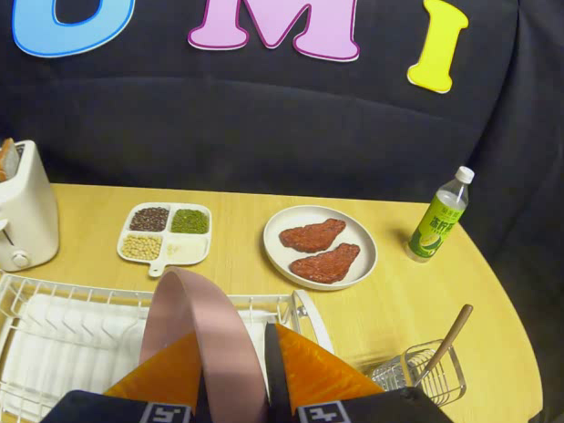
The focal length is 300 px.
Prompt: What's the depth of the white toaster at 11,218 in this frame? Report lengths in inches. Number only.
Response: 11.1

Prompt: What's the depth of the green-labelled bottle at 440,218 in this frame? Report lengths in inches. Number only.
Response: 18.4

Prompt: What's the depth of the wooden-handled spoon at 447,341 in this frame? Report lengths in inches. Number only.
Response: 10.7

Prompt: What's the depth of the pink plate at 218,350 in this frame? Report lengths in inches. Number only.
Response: 3.9

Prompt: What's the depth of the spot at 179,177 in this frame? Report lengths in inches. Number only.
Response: 25.4

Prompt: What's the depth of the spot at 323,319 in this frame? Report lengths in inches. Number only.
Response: 16.0

